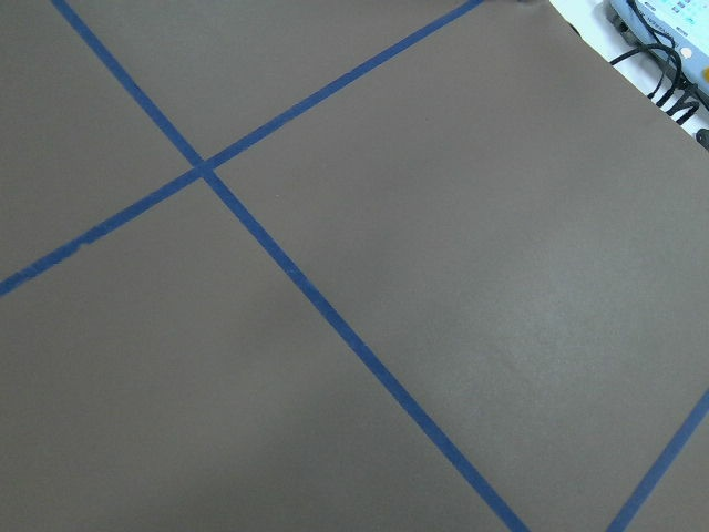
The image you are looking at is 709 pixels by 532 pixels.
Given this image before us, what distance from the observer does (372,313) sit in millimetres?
380

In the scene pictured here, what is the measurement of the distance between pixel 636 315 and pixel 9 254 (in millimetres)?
474

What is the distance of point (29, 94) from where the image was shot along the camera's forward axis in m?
0.396

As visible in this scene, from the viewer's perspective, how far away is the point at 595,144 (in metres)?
0.481

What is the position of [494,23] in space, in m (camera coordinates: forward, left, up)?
(0.517, -0.140, 0.243)

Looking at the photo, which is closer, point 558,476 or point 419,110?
point 558,476

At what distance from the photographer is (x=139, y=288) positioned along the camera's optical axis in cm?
35.5

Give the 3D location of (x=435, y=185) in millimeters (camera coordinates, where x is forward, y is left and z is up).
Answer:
(431, -67, 66)

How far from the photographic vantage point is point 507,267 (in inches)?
16.32

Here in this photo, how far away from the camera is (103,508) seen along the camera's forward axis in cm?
30.4

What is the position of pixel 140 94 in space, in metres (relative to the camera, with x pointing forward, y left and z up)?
(0.413, 0.174, 0.137)

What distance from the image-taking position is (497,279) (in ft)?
1.340

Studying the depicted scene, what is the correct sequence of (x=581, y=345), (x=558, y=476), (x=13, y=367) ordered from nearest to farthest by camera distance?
(x=13, y=367), (x=558, y=476), (x=581, y=345)

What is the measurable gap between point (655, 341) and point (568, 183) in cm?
15.1

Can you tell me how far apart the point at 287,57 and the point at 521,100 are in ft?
0.724

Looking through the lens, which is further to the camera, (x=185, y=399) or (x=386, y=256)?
(x=386, y=256)

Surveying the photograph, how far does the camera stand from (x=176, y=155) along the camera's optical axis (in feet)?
1.309

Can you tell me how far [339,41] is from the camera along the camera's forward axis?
47.1 centimetres

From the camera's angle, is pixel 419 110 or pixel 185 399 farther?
pixel 419 110

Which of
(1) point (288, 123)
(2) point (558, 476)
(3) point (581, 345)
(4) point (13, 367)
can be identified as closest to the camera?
(4) point (13, 367)

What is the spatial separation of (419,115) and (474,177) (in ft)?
0.246

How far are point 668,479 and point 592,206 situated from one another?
0.224 m

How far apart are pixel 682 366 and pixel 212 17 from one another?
49.6 cm
